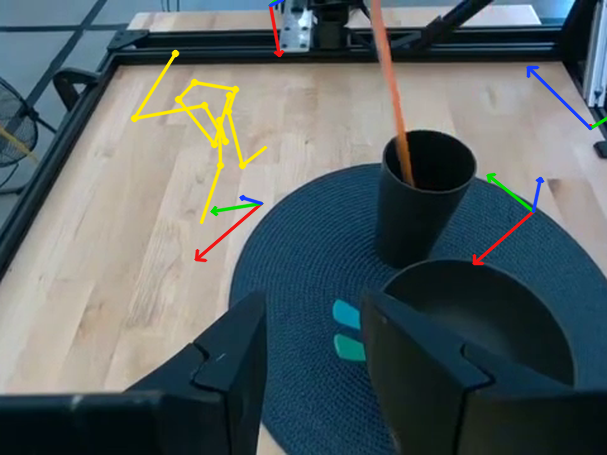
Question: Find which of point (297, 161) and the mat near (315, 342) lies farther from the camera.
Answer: point (297, 161)

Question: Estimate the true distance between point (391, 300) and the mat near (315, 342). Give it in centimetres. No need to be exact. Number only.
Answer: 31

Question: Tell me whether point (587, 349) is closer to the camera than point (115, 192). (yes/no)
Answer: yes

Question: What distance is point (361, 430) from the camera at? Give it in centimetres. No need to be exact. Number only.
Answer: 35

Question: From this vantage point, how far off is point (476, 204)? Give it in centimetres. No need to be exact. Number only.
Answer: 49

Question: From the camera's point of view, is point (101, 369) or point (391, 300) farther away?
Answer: point (101, 369)

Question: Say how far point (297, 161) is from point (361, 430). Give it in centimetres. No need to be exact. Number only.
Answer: 33

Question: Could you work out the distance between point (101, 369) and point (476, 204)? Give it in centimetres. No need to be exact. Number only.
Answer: 44

